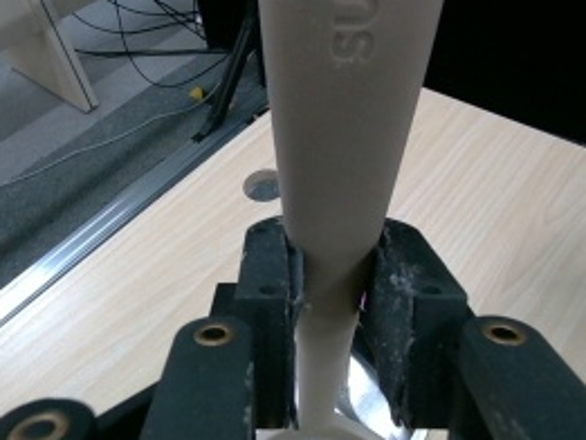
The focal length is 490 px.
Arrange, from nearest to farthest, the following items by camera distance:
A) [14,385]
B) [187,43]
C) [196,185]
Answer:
[14,385] < [196,185] < [187,43]

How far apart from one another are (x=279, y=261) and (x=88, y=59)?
196.5 cm

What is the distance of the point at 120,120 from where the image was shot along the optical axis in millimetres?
1567

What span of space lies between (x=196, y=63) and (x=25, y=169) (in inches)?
26.59

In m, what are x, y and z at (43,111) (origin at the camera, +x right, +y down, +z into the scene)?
(-0.831, -0.363, 1.615)

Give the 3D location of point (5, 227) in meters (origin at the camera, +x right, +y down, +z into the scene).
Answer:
(-0.778, 0.021, 1.309)

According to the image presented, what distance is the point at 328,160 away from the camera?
3.02 inches

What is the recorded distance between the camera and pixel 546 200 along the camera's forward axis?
0.502 meters

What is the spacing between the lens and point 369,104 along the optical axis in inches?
2.71

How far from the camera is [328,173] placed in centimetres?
7.9

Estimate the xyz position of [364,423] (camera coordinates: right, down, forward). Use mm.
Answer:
(55, 156, 373)

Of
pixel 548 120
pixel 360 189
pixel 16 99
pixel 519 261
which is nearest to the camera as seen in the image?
pixel 360 189

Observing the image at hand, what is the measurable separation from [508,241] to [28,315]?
466 millimetres

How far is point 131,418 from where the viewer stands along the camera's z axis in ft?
0.221

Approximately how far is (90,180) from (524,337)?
147.7 cm

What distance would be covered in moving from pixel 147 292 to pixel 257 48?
1.193m

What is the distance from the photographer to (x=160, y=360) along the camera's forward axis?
41.8cm

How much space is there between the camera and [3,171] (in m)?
1.446

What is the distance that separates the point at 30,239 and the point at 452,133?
1145mm

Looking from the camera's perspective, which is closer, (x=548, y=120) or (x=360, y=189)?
(x=360, y=189)

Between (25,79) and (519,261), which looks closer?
(519,261)

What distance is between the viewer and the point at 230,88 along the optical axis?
58.86 inches

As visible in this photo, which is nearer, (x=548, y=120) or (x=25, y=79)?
(x=548, y=120)
